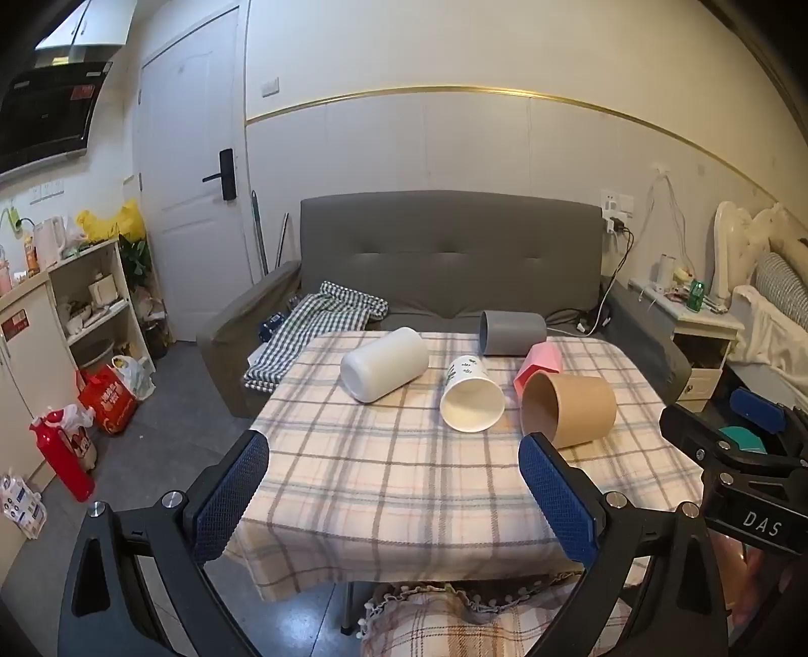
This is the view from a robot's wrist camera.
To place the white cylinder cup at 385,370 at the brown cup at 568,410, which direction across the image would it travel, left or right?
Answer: right
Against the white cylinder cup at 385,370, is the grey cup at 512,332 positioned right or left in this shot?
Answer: right
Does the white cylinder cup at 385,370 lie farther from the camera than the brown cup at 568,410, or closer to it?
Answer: farther
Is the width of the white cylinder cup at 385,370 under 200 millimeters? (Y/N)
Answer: Y.
